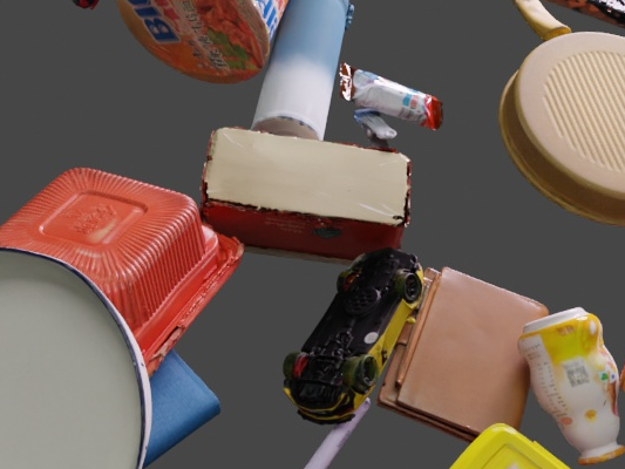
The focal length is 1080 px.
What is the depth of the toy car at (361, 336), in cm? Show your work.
Edges: (410, 253), (302, 418)
True size ≈ 14.7 cm
Apparent size = √((410 − 302)² + (418 − 253)²) = 197 px
Distance = focal length × true size ÷ apparent size = 1080 × 14.7 ÷ 197 = 80.6 cm
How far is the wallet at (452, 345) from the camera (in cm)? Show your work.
Edges: (499, 287), (442, 431)
True size ≈ 11.8 cm
Apparent size = √((499 − 442)² + (431 − 287)²) = 155 px
Distance = focal length × true size ÷ apparent size = 1080 × 11.8 ÷ 155 = 82.2 cm
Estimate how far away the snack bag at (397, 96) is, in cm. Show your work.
Edges: (340, 81), (442, 115)
True size ≈ 9.8 cm
Apparent size = √((442 − 340)² + (115 − 81)²) = 108 px
Distance = focal length × true size ÷ apparent size = 1080 × 9.8 ÷ 108 = 98.0 cm
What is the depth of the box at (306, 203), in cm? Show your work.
Edges: (200, 184), (409, 215)
True size ≈ 17.3 cm
Apparent size = √((409 − 200)² + (215 − 184)²) = 211 px
Distance = focal length × true size ÷ apparent size = 1080 × 17.3 ÷ 211 = 88.5 cm
